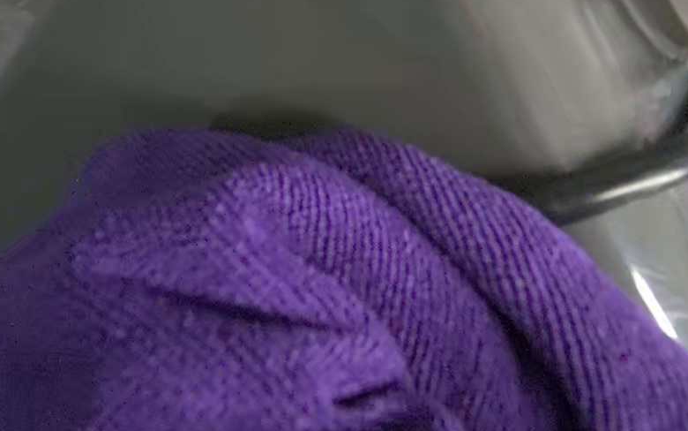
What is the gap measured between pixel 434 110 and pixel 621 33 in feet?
0.132

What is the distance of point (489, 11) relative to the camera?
0.089 meters

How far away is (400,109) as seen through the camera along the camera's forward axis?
10.0 cm

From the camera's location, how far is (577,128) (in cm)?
9.1

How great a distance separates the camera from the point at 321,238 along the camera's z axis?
0.078 metres

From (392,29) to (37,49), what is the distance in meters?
0.112

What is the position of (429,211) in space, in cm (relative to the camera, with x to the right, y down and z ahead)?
(1.2, -0.1, 8.2)

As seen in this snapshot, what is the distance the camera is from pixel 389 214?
0.081m

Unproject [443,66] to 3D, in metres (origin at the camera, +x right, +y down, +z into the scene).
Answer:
(0.016, -0.023, 0.093)

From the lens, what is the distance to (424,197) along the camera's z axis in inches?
3.24

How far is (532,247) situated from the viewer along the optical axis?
79mm

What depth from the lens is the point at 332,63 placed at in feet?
0.344

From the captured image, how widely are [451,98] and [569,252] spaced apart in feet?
0.099

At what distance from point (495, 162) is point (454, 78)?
14 mm

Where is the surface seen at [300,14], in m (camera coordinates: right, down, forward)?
(-0.008, -0.034, 0.105)

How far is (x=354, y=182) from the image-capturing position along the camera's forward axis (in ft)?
0.268
